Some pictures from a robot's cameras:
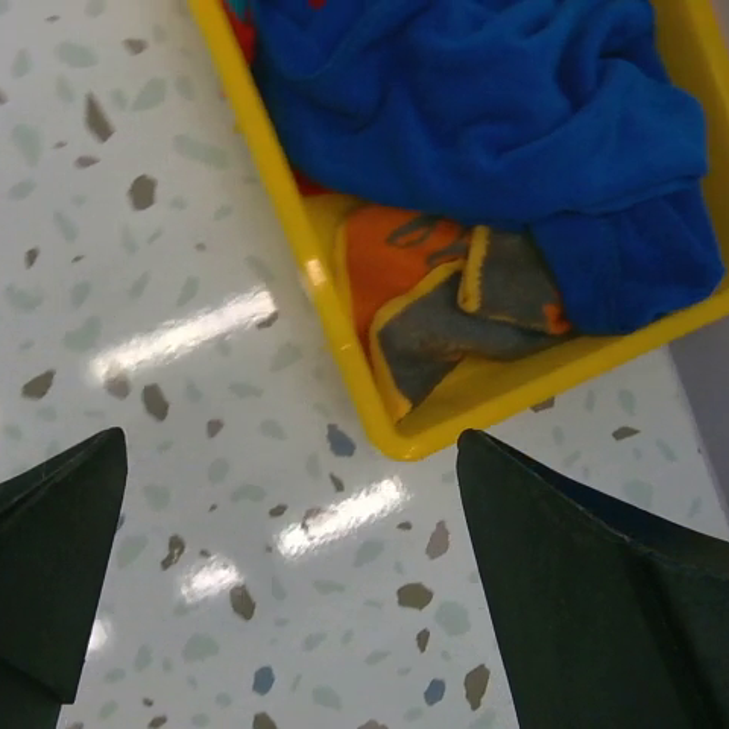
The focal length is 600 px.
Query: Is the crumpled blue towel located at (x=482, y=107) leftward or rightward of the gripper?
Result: The crumpled blue towel located at (x=482, y=107)? right.
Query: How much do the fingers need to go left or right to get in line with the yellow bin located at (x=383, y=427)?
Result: Close to 4.1 cm right.
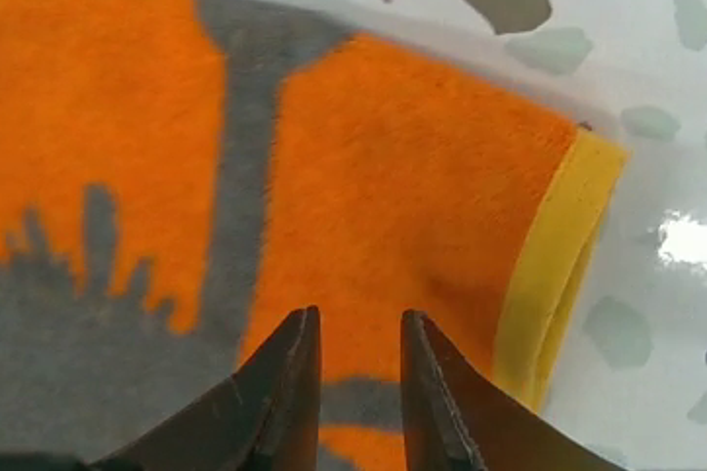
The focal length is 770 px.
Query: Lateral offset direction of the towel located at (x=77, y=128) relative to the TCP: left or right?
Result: Left, I think.
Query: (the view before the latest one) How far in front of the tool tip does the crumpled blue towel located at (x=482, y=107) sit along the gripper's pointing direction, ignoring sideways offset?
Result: The crumpled blue towel located at (x=482, y=107): 17.1 cm.
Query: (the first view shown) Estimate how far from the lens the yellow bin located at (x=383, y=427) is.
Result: Its depth is about 27.6 cm.
